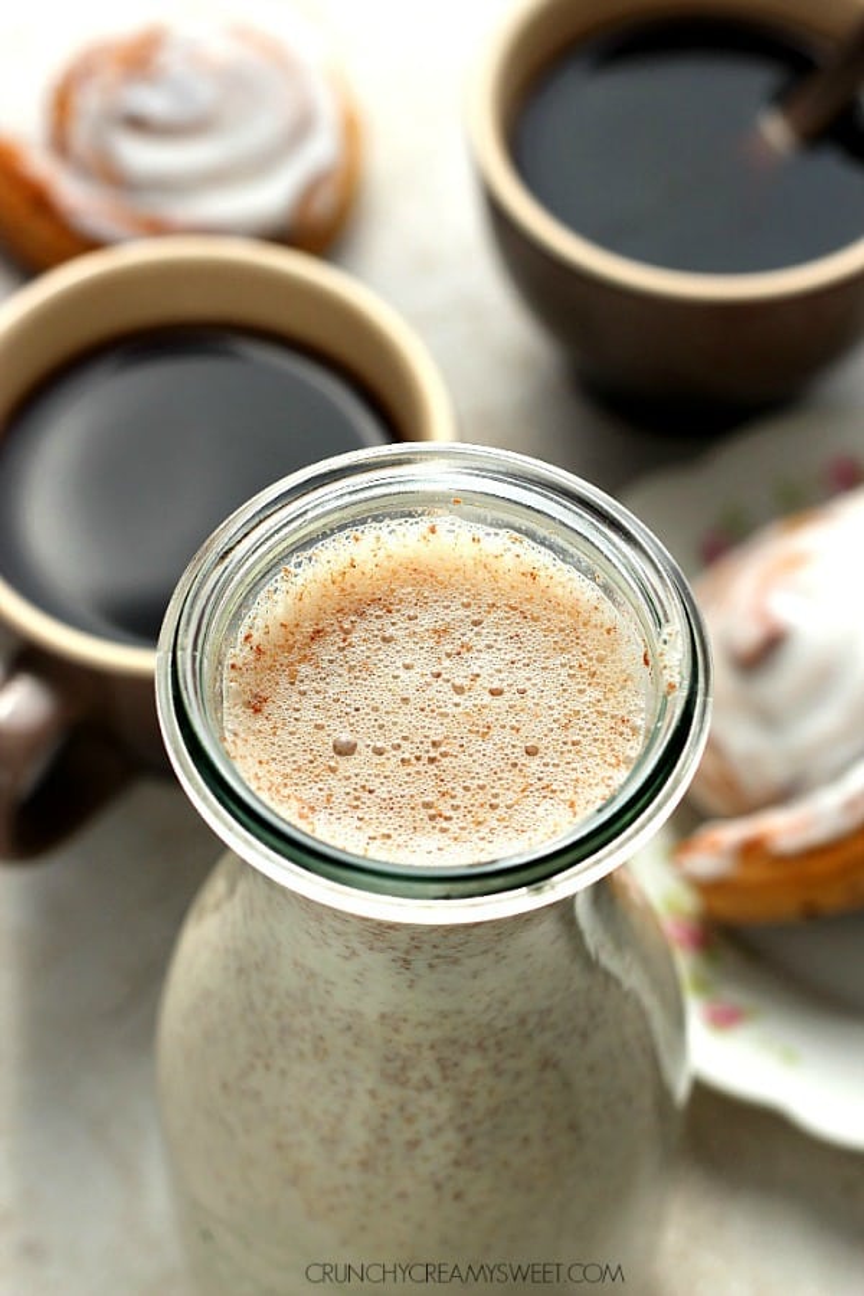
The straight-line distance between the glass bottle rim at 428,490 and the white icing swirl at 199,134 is 0.30 metres.
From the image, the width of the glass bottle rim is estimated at 0.07 metres.
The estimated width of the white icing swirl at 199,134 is 0.07 metres.
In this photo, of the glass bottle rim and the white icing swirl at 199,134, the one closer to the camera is the glass bottle rim.
